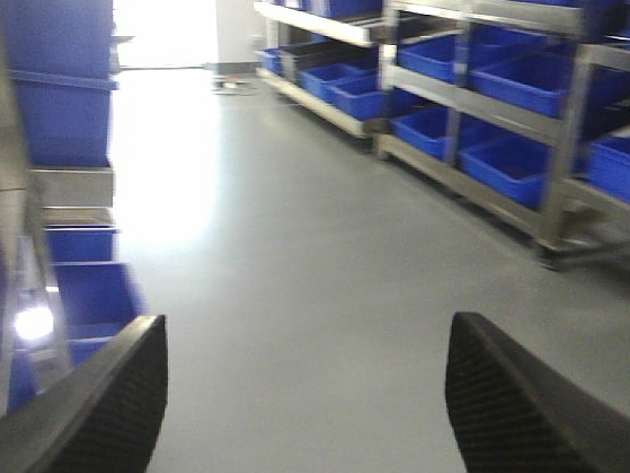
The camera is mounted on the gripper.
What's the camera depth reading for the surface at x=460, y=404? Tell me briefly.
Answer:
It's 11 centimetres away.
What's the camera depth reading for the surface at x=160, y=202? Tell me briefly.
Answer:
It's 263 centimetres away.
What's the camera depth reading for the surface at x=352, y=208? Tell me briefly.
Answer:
It's 266 centimetres away.
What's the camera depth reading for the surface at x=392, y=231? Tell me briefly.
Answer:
It's 244 centimetres away.
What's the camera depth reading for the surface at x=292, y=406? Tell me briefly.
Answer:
It's 154 centimetres away.
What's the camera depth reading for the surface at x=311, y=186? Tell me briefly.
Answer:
It's 289 centimetres away.
